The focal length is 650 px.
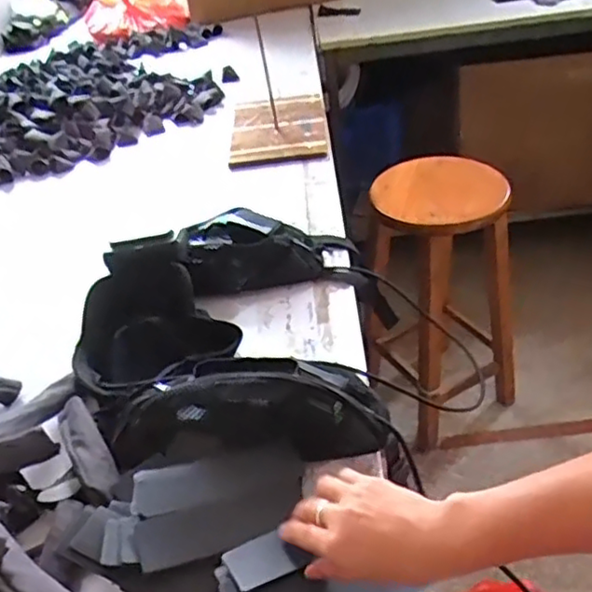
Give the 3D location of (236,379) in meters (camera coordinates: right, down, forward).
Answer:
(-0.057, 0.081, 0.627)

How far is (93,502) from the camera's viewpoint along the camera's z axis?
0.618 metres

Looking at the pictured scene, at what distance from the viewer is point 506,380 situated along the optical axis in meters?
1.611

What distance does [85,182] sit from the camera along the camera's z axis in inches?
49.64

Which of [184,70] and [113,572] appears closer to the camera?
[113,572]

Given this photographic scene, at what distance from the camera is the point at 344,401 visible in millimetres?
610

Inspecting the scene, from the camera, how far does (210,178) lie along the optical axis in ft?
3.941

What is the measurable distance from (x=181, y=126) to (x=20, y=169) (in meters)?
0.317

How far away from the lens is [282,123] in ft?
4.206

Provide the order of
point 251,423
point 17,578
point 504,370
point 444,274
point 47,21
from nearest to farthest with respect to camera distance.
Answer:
point 17,578
point 251,423
point 444,274
point 504,370
point 47,21

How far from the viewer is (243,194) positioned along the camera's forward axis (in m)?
1.118

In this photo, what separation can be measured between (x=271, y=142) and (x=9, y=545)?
0.869m

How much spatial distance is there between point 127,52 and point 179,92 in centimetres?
38.1

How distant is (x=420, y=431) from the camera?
5.294 feet

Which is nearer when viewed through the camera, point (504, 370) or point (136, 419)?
point (136, 419)

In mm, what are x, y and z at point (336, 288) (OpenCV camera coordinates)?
(54, -10, 875)

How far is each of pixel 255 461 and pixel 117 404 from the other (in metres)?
0.184

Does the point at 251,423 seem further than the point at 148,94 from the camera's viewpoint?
No

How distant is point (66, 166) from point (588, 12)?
4.429 ft

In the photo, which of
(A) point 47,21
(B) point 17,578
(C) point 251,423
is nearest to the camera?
(B) point 17,578

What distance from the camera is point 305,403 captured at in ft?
2.059

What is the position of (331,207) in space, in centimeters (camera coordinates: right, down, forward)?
(5.5, -13.6, 100.4)

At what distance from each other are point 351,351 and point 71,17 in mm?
1778
